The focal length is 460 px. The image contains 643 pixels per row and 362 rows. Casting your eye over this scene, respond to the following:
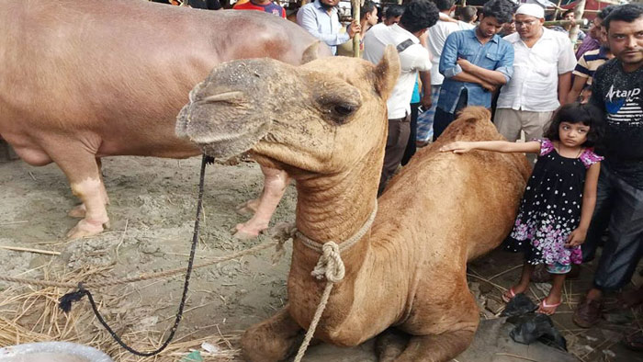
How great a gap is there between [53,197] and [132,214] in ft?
3.42

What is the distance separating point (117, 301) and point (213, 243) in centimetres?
97

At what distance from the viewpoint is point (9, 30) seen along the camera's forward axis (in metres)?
3.72

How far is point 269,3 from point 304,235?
15.9 ft

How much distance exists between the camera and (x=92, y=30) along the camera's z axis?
12.5ft

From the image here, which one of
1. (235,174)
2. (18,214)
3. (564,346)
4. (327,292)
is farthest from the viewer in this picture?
(235,174)

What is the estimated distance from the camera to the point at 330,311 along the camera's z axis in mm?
2133

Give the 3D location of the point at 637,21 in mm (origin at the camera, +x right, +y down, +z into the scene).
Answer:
(1932, -973, 2836)

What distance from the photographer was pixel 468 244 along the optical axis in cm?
320

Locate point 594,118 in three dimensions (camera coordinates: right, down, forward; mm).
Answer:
(1803, -415, 3064)

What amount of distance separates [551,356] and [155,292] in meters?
2.79

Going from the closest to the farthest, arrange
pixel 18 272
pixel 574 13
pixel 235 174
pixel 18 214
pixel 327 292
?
pixel 327 292, pixel 18 272, pixel 18 214, pixel 235 174, pixel 574 13

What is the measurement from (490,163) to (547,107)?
64.7 inches

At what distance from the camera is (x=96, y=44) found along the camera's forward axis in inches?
150

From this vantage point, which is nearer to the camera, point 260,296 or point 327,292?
point 327,292

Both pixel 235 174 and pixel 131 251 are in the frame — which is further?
pixel 235 174

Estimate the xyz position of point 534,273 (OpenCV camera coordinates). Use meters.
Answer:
(1.83, 0.80, 4.01)

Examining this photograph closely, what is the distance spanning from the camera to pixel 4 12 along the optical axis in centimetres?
377

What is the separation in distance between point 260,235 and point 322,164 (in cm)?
267

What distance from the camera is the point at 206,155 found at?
1.49 meters

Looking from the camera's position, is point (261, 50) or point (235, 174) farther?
point (235, 174)

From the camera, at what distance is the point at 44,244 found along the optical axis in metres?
4.01

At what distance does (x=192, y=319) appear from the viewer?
129 inches
